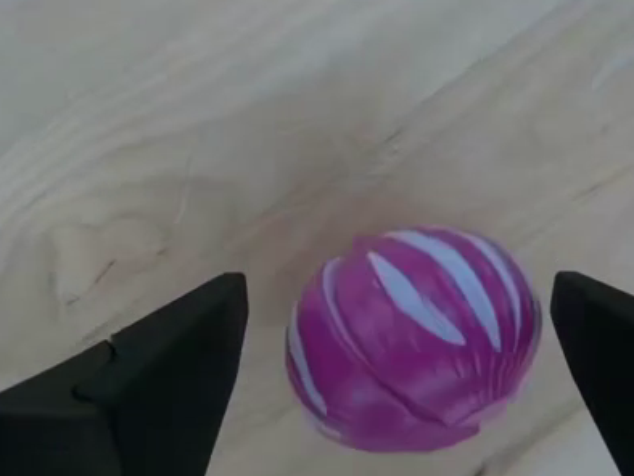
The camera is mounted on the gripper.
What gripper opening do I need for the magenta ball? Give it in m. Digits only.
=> 0.048
